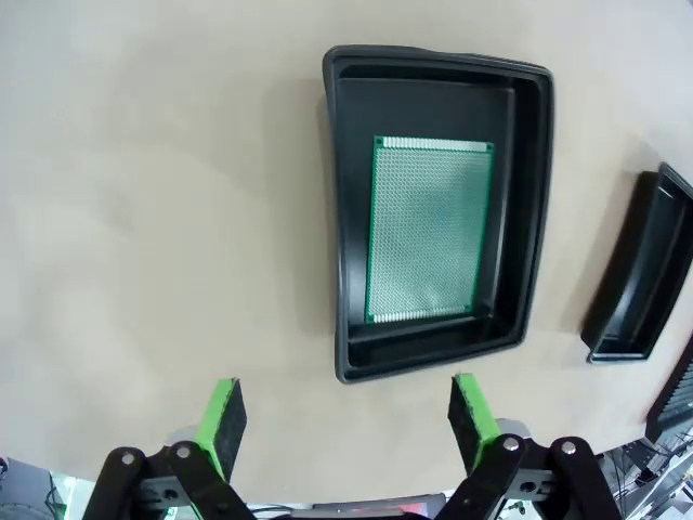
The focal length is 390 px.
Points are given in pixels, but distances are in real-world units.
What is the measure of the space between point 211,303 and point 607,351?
35.1 centimetres

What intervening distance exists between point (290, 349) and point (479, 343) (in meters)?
0.13

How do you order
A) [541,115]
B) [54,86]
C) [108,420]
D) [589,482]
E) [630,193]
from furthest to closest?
1. [630,193]
2. [108,420]
3. [541,115]
4. [54,86]
5. [589,482]

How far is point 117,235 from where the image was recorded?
199 mm

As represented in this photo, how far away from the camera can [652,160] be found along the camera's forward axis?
10.62 inches

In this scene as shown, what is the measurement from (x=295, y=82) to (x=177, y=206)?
0.09 m

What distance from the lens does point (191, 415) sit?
0.26 m

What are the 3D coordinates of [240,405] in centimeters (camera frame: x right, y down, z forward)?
(-4.0, 5.4, 13.8)

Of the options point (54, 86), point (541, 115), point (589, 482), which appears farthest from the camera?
point (541, 115)

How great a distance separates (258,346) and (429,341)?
4.50 inches

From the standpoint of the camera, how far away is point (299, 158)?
0.21 m

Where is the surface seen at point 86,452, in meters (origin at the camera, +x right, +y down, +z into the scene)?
(-0.223, 0.161, 0.253)

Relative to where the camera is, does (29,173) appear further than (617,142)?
No

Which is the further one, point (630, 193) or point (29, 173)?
point (630, 193)

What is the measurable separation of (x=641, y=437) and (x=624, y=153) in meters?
0.55

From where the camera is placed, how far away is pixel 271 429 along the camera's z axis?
28.0 centimetres

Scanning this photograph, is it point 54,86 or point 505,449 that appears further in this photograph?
point 54,86

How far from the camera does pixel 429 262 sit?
250 millimetres

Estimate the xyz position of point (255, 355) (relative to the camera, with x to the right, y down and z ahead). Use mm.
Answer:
(-61, 61, 250)

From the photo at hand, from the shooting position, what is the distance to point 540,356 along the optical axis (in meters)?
0.32

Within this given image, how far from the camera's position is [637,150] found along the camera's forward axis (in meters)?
0.26

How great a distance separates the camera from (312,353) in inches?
10.22

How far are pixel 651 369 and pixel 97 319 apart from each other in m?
0.62
